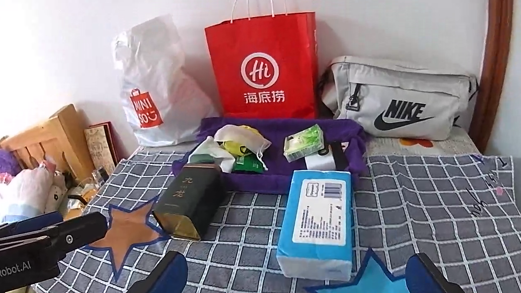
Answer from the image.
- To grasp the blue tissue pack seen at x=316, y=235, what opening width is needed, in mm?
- about 87 millimetres
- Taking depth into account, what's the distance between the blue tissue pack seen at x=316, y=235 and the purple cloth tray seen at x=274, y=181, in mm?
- about 149 millimetres
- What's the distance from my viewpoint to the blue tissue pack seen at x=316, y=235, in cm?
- about 30.4 centimetres
